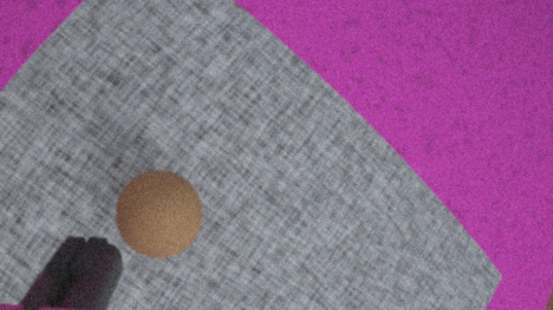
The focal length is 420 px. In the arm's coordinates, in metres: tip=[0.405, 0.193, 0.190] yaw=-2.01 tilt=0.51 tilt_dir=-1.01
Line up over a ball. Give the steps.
Ball: pixel (158, 213)
Spot straight below the gripper: (99, 236)
Offset right in the image ≈ 0.027 m
Offset up in the image ≈ 0.013 m
Image right, in the arm's axes = (cos(yaw), sin(yaw)) = (cos(-2.01), sin(-2.01)) = (-0.425, -0.905)
Image up, in the arm's axes = (-sin(yaw), cos(yaw)) = (0.905, -0.425)
Move = offset right * image right + offset up * image up = 0.027 * (-0.425, -0.905) + 0.013 * (0.905, -0.425) = (0.000, -0.030) m
Target = tip + move = (0.405, 0.193) + (0.000, -0.030) = (0.405, 0.163) m
Length of the move = sqrt(0.000^2 + (-0.030)^2) = 0.030 m
Lined up before moving (within 0.02 m)? 0.030 >= 0.02, so no
